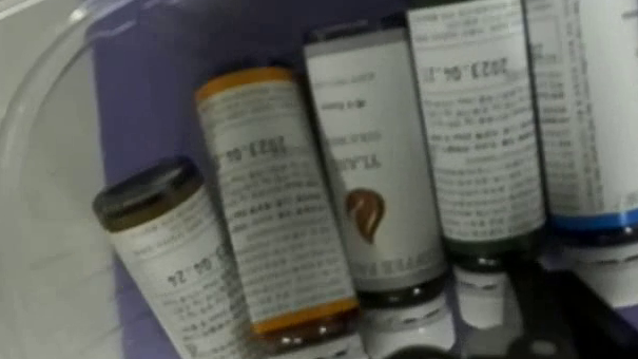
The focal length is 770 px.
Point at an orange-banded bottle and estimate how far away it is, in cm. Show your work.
Location: (253, 109)
Edge pixels: (233, 248), (337, 222)
Span in the image = sqrt((337 - 233)^2 + (248 - 222)^2) = 107 px
Real span ≈ 2.5 cm
Depth = focal length * real span / span in the image = 770 * 2.5 / 107 = 18.0 cm
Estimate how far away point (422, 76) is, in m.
0.162
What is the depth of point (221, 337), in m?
0.183
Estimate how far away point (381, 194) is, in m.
0.168
